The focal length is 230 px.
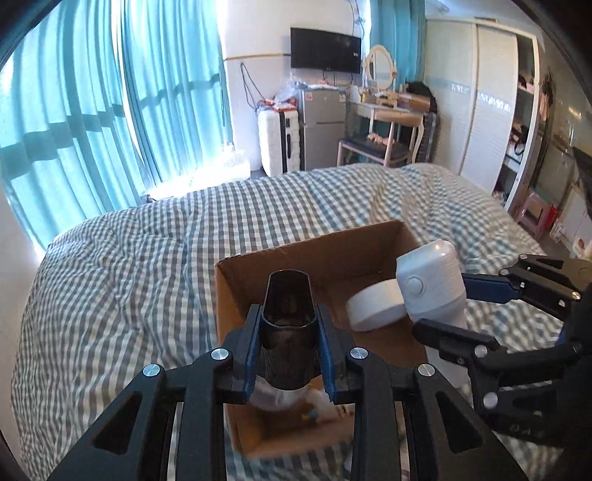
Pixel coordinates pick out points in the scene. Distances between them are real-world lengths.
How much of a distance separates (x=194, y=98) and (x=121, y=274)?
6.454 feet

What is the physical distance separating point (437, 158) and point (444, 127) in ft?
1.338

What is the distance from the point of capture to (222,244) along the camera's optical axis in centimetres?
37.5

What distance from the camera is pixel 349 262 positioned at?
27.9cm

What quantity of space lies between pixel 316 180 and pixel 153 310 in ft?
1.419

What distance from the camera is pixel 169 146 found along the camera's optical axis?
1.777 metres

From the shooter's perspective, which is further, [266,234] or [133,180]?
[133,180]

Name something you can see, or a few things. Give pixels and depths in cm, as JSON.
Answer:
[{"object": "open cardboard box", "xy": [318, 255], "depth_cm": 25.1}, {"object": "white suitcase", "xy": [278, 144], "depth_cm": 166.8}, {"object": "white tape roll", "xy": [374, 305], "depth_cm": 21.6}, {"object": "small fridge", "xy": [322, 129], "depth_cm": 168.2}, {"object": "dark smoky nozzle", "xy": [289, 333], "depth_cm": 9.7}, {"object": "dressing table", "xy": [366, 111], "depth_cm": 166.3}]

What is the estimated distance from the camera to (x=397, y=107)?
69.17 inches

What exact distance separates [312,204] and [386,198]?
0.545ft

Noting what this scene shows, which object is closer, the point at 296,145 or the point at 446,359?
the point at 446,359

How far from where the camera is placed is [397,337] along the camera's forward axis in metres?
0.256

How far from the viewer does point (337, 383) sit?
0.221 ft

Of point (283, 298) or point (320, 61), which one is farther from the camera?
point (320, 61)

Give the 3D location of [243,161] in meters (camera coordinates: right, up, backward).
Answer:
(-0.312, 0.659, -1.524)

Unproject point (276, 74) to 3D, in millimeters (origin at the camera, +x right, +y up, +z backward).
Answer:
(-96, 1586, -1567)

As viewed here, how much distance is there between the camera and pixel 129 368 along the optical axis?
7.55 inches

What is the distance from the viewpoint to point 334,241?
241mm
